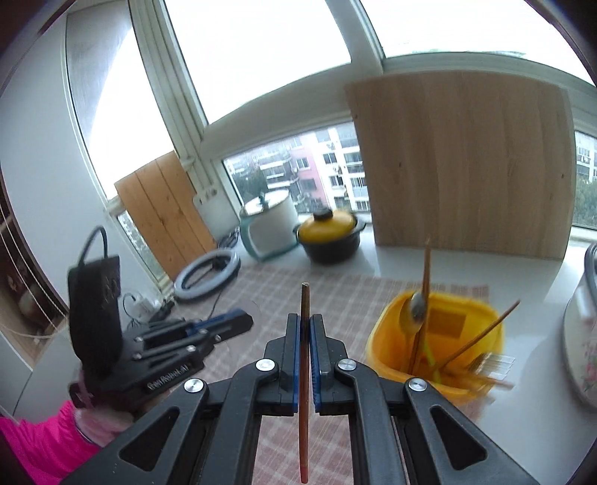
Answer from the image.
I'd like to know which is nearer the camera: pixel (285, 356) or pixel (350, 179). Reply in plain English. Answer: Closer: pixel (285, 356)
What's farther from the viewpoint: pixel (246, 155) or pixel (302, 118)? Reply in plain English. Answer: The farther one is pixel (246, 155).
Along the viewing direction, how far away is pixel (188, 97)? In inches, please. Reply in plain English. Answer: It's 24.8 inches away.
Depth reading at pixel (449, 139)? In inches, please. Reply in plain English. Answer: Somewhere near 13.5 inches.
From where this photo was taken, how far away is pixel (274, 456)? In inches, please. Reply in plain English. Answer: Maybe 9.5 inches.
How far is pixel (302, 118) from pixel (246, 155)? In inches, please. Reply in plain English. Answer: About 13.3 inches.
